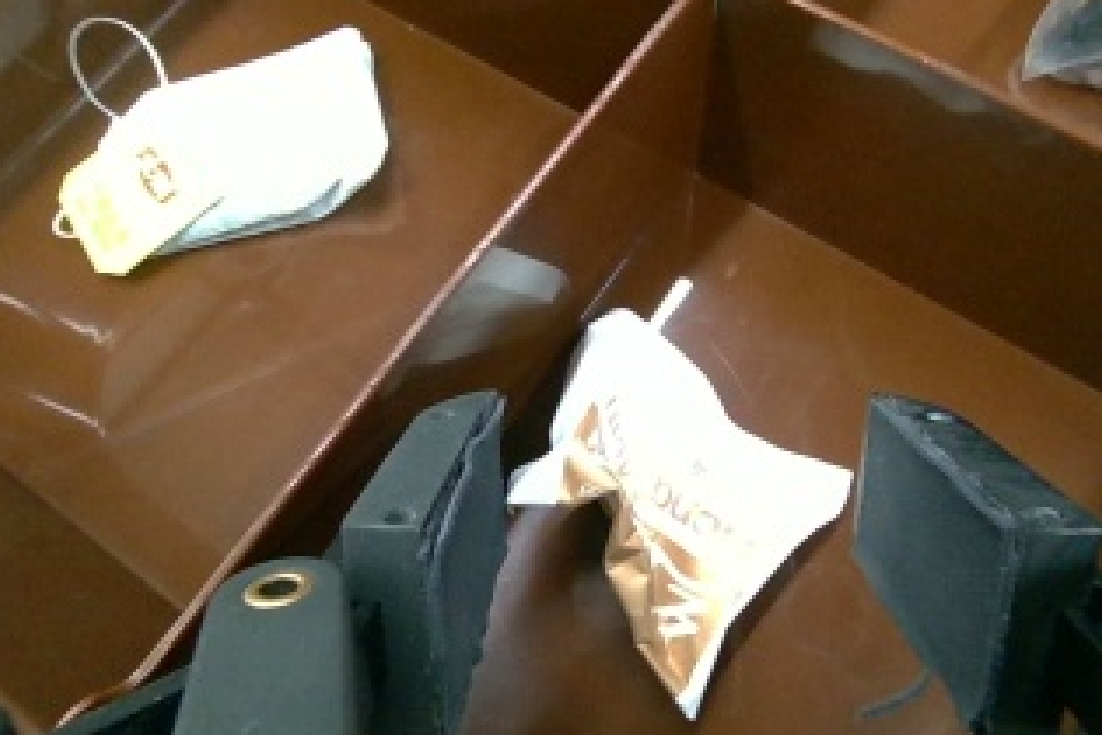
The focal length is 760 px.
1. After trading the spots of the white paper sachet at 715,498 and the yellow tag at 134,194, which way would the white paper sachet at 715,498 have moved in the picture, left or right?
left
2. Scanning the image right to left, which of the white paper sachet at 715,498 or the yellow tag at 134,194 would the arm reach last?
the yellow tag
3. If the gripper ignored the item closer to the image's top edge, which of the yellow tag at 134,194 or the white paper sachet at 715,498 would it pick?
the white paper sachet
